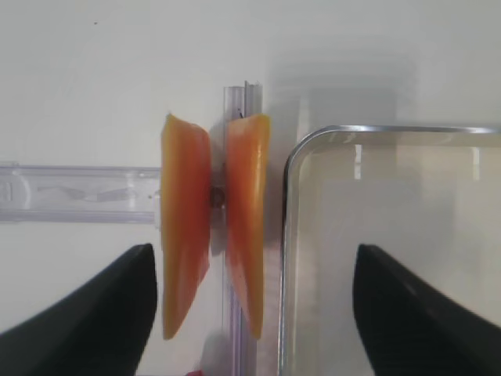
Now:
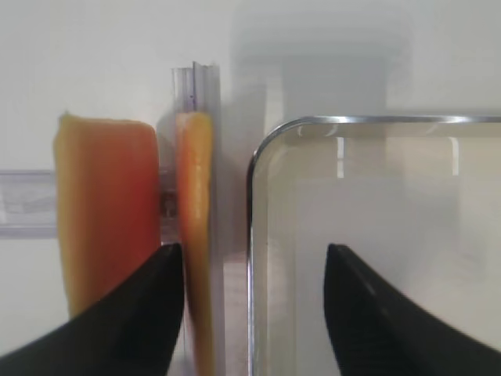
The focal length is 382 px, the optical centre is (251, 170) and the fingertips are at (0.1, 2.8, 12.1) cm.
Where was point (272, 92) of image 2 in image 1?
[304, 106]
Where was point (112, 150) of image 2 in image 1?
[191, 144]
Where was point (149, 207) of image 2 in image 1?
[204, 199]
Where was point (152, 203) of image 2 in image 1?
[205, 195]
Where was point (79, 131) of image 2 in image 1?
[177, 128]
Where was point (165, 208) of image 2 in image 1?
[214, 201]
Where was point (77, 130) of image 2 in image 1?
[176, 127]
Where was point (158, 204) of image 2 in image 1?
[209, 196]
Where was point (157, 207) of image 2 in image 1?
[208, 200]
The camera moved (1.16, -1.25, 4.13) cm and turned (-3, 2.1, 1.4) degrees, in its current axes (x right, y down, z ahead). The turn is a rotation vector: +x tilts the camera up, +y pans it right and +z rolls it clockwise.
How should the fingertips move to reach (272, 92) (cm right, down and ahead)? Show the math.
In image 1: (304, 106)
Lens distortion: small
With the camera's turn undone = (304, 106) rotated by (3, -2.1, -1.4) degrees = (288, 84)
Parallax in x = 288 - 272 = 16 px
Pixels from centre = 288 - 251 = 37 px
Depth = (focal length * move right - pixels from centre * move ahead) / parallax = (382 * 1.16 - 37 * 4.13) / 16 = (443.12 - 152.81) / 16 = 290.31 / 16 = 18.1 cm
Right of the camera = (x - centre x) * depth / focal length = (272 - 251) * 18.1 / 382 = 1.0 cm
Down from the camera = (y - centre y) * depth / focal length = (92 - 170) * 18.1 / 382 = -3.7 cm
From the fingertips = (right, down, depth) - fingertips = (1.0, -3.7, 18.1) - (0.1, 2.8, 12.1) = (0.9, -6.5, 6.0) cm
Would closing now pinch that exact spot? no
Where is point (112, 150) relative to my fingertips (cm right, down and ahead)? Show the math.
In image 1: (191, 144)
Lens distortion: small
With the camera's turn undone = (191, 144) rotated by (3, -2.1, -1.4) degrees = (175, 125)
Parallax in x = 175 - 112 = 63 px
Pixels from centre = 175 - 251 = -76 px
Depth = (focal length * move right - pixels from centre * move ahead) / parallax = (382 * 1.16 - (-76) * 4.13) / 63 = (443.12 - (-313.88)) / 63 = 757 / 63 = 12.0 cm
Right of the camera = (x - centre x) * depth / focal length = (112 - 251) * 12.0 / 382 = -4.4 cm
Down from the camera = (y - centre y) * depth / focal length = (150 - 170) * 12.0 / 382 = -0.6 cm
From the fingertips = (right, down, depth) - fingertips = (-4.4, -0.6, 12.0) - (0.1, 2.8, 12.1) = (-4.5, -3.4, -0.1) cm
Would closing now pinch that exact spot? no
